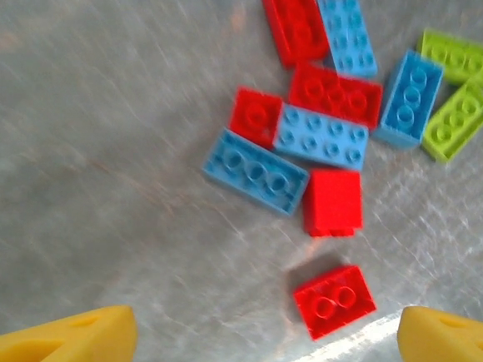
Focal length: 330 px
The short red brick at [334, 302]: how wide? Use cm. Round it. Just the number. 5
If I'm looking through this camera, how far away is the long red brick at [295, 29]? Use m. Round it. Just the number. 0.23
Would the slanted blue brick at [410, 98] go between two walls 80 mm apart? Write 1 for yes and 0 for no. 1
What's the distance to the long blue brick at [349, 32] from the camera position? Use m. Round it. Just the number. 0.24
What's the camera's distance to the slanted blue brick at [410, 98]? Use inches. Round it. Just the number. 10
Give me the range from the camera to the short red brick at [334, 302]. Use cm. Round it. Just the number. 21
